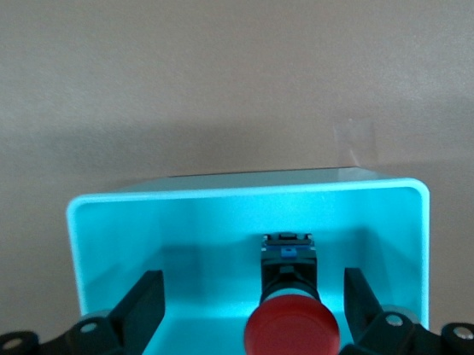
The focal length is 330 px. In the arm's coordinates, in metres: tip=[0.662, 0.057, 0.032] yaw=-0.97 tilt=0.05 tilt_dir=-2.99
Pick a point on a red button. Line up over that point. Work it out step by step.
Red button: pixel (292, 325)
Where the gripper would land: (256, 268)
Gap right in the picture: about 0.018 m
Gap up in the picture: about -0.006 m
Picture right, in the arm's axes = (cos(yaw), sin(yaw)) = (cos(-0.97), sin(-0.97)) = (0.565, -0.825)
Picture up, in the arm's axes = (-sin(yaw), cos(yaw)) = (0.825, 0.565)
Move = gap right * picture right + gap up * picture up = 0.018 * (0.565, -0.825) + (-0.006) * (0.825, 0.565) = (0.005, -0.018) m
Goal = tip + move = (0.662, 0.057) + (0.005, -0.018) = (0.667, 0.039) m
Distance to move = sqrt(0.005^2 + (-0.018)^2) = 0.019 m
Already lined up (within 0.02 m)? 0.019 < 0.02, so yes
